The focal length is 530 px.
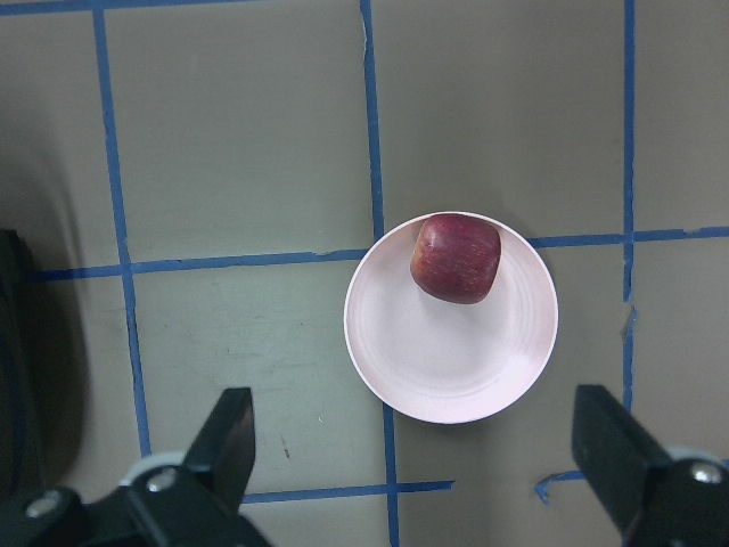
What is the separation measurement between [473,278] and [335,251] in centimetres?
14.2

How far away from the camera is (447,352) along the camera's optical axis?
1.695 ft

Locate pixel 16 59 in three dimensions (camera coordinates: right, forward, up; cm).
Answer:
(-32.2, 47.7, 19.1)

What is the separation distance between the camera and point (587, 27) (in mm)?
490

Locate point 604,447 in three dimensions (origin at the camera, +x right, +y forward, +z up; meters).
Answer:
(0.054, 0.126, -0.042)

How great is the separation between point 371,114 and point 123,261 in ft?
0.888

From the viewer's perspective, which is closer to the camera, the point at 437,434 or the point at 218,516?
the point at 218,516

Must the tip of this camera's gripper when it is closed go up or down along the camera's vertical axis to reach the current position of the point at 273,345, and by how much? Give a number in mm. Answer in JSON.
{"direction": "down", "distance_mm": 33}

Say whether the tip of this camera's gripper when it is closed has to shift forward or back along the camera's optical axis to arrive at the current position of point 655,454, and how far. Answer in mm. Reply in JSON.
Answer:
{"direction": "back", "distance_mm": 49}

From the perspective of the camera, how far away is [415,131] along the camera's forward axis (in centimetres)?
49.6

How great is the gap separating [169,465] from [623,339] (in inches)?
19.99

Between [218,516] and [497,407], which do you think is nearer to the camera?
[218,516]

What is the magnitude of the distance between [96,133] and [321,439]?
0.358 metres

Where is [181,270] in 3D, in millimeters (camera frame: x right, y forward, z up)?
(-182, 505, 1)

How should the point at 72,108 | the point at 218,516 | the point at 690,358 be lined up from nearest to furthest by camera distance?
1. the point at 218,516
2. the point at 72,108
3. the point at 690,358

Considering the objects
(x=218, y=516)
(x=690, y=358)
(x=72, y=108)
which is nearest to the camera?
(x=218, y=516)

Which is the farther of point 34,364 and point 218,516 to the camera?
point 34,364

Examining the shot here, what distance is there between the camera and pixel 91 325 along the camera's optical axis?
0.508 m

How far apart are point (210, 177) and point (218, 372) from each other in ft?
0.612

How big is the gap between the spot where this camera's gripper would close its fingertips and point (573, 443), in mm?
46

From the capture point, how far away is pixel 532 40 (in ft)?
1.608

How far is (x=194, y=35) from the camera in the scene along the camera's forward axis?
480mm

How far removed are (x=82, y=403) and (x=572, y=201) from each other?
1.677ft

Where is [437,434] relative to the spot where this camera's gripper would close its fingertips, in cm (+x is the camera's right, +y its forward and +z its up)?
(5.2, 37.2, -12.4)

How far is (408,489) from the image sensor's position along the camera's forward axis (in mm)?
536

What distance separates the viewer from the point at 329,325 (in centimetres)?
51.6

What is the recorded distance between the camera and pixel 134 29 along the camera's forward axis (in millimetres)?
478
